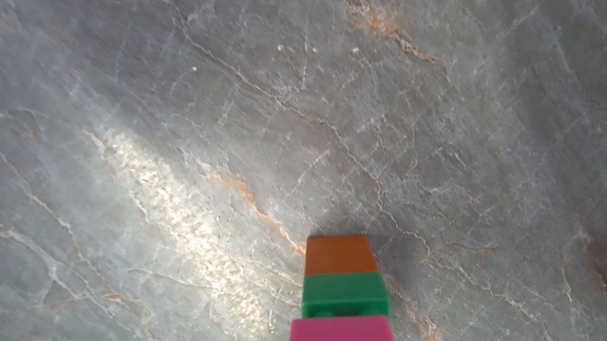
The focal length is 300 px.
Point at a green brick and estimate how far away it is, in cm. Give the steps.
Position in the image: (337, 295)
Endpoints: (302, 295), (388, 294)
Span in the image = √((388 - 302)² + (295 - 294)²) = 86 px
True span ≈ 3.1 cm
Distance from the camera = focal length · true span / span in the image = 300 · 3.1 / 86 = 10.8 cm
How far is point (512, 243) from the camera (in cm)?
16.8
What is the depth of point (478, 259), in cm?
16.8
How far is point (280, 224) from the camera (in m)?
0.155
